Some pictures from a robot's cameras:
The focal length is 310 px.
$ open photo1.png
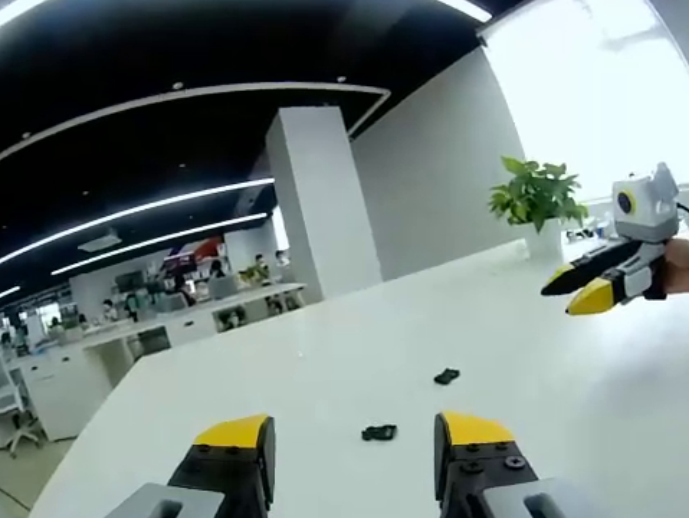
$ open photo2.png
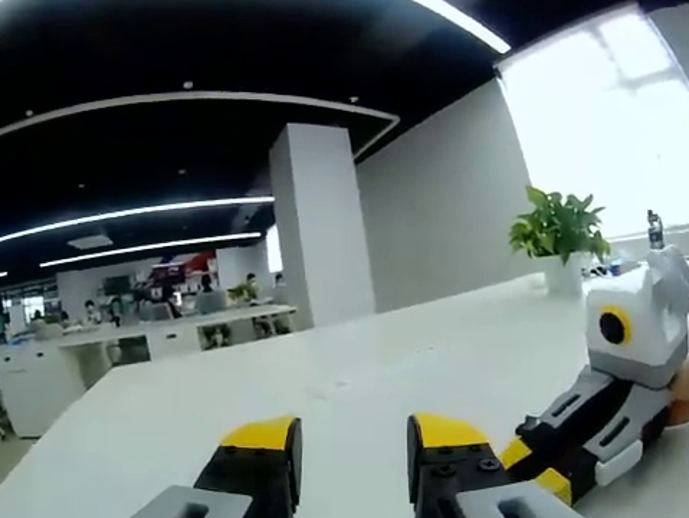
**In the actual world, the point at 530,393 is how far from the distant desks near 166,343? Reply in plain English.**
224.2 cm

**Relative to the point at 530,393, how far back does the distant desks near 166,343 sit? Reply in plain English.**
About 160.0 cm.

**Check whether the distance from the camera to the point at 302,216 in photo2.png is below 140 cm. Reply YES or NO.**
NO

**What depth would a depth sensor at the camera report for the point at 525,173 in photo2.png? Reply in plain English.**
Estimated at 211.3 cm.

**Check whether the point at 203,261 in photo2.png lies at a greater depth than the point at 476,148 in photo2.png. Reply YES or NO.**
YES

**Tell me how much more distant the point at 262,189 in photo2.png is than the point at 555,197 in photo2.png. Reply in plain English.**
The point at 262,189 in photo2.png sits 380.7 cm further back.

